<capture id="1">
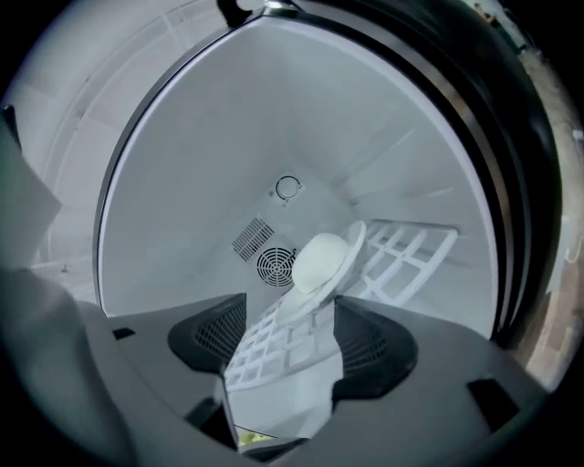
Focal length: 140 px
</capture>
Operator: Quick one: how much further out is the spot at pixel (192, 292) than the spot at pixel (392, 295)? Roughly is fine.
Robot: The spot at pixel (192, 292) is farther by 0.17 m.
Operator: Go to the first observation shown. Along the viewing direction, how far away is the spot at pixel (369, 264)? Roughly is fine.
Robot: Roughly 0.13 m.
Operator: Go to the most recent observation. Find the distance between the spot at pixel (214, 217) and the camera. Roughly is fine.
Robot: It's about 0.20 m away.
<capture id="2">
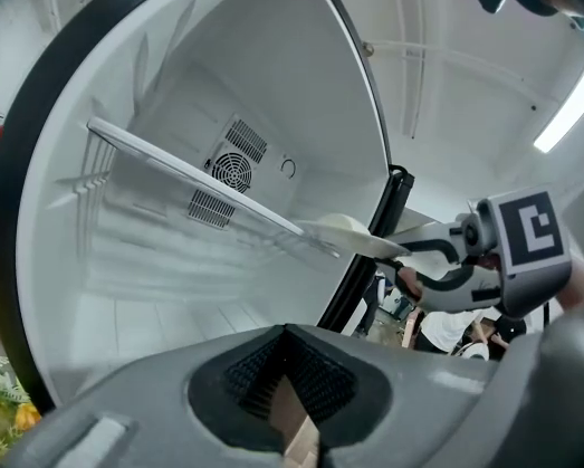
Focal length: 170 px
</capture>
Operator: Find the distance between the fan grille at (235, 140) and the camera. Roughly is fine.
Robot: Maybe 0.28 m.
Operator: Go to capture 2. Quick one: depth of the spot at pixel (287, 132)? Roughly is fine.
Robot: About 0.32 m.
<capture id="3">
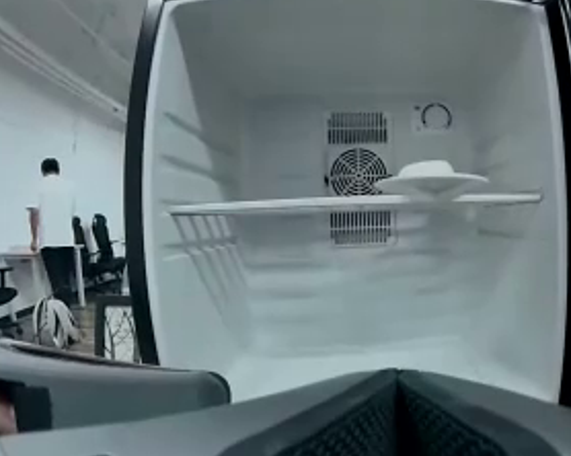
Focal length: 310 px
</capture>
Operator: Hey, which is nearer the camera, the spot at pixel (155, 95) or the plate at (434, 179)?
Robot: That's the plate at (434, 179).
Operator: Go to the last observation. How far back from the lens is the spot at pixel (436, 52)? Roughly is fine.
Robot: 0.31 m, roughly.
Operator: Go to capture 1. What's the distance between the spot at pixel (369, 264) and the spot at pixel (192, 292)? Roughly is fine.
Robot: Close to 0.33 m.
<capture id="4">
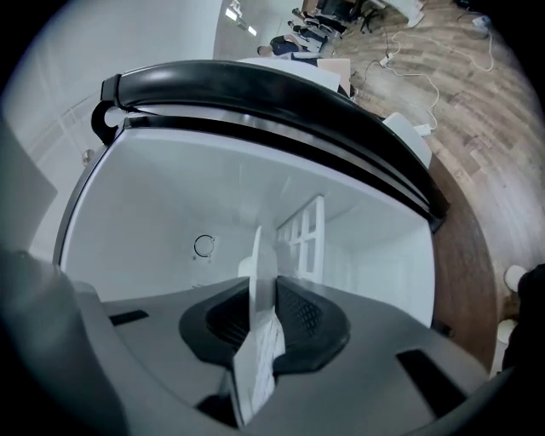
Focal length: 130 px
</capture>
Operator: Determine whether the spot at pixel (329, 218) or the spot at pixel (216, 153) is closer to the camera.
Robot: Going with the spot at pixel (216, 153).
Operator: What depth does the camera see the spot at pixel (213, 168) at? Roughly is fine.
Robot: Depth: 0.10 m.
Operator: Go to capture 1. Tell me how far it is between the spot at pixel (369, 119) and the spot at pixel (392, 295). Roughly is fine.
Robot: roughly 0.12 m
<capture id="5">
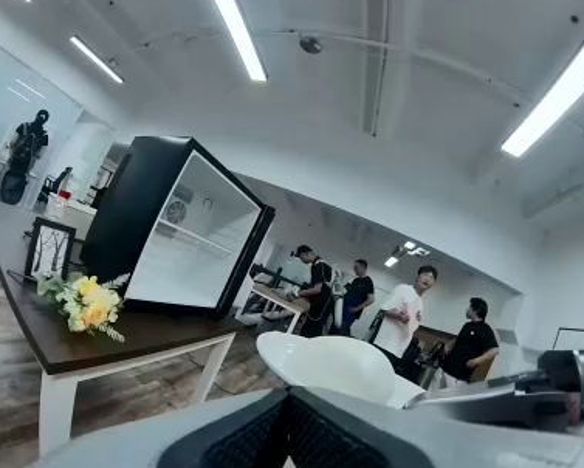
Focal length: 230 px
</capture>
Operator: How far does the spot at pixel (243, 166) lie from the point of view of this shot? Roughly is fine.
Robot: The camera is 3.62 m from the spot at pixel (243, 166).
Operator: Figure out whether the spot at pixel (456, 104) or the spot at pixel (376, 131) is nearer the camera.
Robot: It's the spot at pixel (456, 104).
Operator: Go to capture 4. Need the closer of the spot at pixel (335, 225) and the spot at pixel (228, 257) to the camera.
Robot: The spot at pixel (335, 225) is closest.
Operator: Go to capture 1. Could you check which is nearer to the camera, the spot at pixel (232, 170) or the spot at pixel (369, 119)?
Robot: the spot at pixel (369, 119)
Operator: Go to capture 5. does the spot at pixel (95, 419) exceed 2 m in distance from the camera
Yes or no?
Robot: No
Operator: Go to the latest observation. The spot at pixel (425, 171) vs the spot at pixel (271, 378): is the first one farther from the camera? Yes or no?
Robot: Yes
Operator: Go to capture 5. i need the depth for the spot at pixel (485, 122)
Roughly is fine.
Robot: The camera is 2.27 m from the spot at pixel (485, 122).
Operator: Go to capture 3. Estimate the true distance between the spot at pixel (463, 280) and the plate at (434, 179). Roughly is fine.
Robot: My estimate is 0.25 m.
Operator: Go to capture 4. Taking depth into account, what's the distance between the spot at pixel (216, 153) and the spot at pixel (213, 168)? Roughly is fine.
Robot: Best guess: 0.02 m.
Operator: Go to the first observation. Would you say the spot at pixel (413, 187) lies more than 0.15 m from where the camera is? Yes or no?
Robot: No
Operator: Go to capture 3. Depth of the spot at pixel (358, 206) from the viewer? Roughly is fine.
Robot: Around 0.27 m.
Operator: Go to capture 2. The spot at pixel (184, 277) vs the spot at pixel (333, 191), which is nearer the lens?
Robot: The spot at pixel (184, 277) sits closer.
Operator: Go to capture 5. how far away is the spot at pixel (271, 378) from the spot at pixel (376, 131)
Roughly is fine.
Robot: Looks like 3.47 m.
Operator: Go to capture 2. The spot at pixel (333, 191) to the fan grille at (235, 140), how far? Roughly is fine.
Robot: That's roughly 0.23 m.
